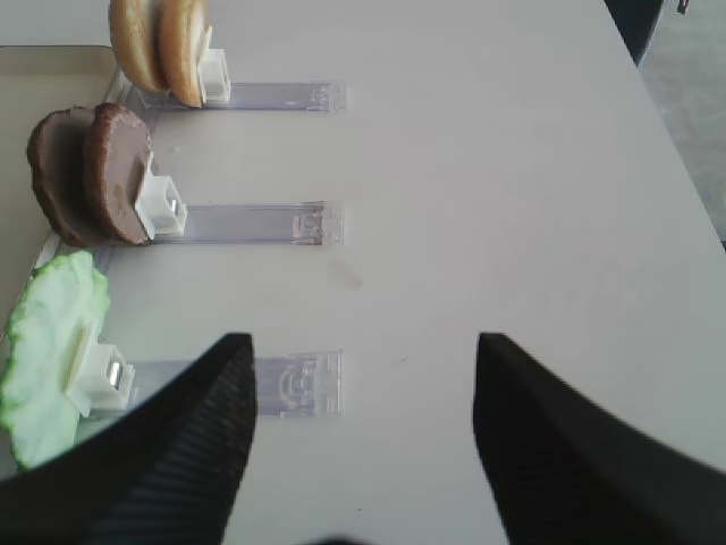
Has the spot at pixel 608,496 got more than 2.6 centimetres of space between it and the camera?
Answer:
Yes.
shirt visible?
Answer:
No.
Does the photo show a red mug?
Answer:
No.
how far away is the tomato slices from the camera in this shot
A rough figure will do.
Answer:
The camera can't see the tomato slices from here.
